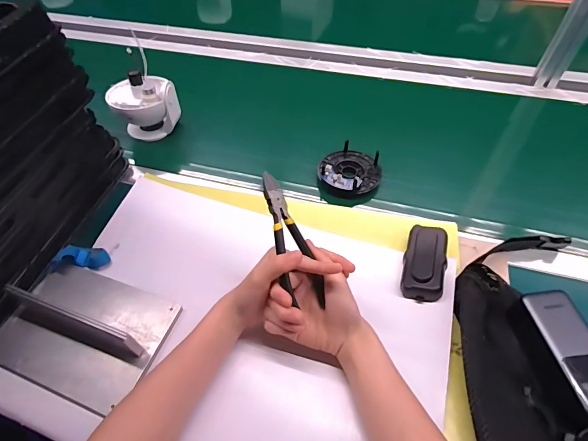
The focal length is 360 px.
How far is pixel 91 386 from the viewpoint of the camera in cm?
39.0

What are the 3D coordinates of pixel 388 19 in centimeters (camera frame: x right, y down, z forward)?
(33.6, -72.0, 131.4)

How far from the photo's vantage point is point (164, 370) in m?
0.37

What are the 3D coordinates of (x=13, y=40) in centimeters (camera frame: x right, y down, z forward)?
(-31.3, -20.1, 39.3)

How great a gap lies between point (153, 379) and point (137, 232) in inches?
10.06

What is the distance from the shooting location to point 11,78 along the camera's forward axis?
0.39 metres

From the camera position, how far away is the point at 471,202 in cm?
103.8

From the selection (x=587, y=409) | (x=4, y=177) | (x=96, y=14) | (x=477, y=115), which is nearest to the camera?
(x=587, y=409)

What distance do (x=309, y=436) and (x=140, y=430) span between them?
0.17 m

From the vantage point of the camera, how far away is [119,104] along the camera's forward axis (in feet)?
2.10

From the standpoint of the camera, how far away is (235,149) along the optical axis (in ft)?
2.82

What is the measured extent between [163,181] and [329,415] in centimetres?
43.3

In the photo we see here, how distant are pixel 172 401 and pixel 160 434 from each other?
30mm

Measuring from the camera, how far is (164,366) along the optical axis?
0.37 m

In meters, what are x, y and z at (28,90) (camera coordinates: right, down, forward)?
(-0.307, -0.150, 0.409)

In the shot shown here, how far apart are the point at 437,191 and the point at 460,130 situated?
0.579ft

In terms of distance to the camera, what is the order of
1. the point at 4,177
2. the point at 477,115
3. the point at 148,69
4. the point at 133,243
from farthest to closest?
the point at 477,115, the point at 148,69, the point at 133,243, the point at 4,177

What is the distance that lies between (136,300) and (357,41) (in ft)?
4.25

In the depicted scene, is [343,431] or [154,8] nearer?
[343,431]

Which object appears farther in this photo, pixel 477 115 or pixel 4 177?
pixel 477 115

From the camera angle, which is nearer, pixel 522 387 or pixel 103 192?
pixel 522 387

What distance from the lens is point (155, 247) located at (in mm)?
555

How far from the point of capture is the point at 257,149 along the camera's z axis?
2.949ft
